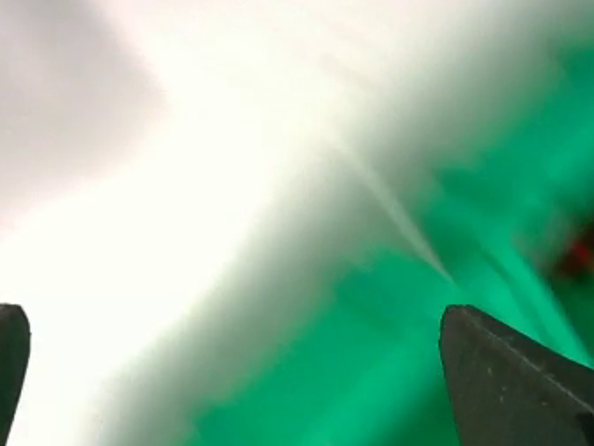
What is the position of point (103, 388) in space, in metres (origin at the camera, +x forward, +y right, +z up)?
(0.285, -0.082, -0.070)

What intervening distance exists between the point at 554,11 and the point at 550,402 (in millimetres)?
295

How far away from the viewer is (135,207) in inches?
10.84

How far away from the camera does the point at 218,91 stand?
281 mm

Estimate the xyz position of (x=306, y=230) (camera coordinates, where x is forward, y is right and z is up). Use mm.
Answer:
(312, 4, -4)

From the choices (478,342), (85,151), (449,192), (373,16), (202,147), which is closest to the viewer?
(478,342)

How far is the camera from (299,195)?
0.306m

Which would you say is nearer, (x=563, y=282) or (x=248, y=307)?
(x=248, y=307)

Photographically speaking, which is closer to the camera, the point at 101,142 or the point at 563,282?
the point at 101,142

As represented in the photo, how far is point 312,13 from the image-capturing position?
0.956 feet

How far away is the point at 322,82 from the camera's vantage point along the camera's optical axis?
0.984 ft

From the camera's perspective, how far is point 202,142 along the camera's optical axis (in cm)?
28.2

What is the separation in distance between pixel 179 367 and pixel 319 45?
5.95 inches

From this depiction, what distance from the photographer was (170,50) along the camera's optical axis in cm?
26.9

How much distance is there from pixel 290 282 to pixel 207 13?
0.121 m

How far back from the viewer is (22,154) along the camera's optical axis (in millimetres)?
253

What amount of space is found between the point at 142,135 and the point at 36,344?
3.68 inches

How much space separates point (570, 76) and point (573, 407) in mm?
294

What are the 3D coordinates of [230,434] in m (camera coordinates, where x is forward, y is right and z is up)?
(0.290, -0.028, -0.090)

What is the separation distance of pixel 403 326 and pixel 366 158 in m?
0.081

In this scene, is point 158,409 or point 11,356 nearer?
point 11,356

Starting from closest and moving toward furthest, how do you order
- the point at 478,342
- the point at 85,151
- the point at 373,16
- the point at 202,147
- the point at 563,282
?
the point at 478,342 → the point at 85,151 → the point at 202,147 → the point at 373,16 → the point at 563,282

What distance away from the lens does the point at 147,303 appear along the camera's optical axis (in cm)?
28.6
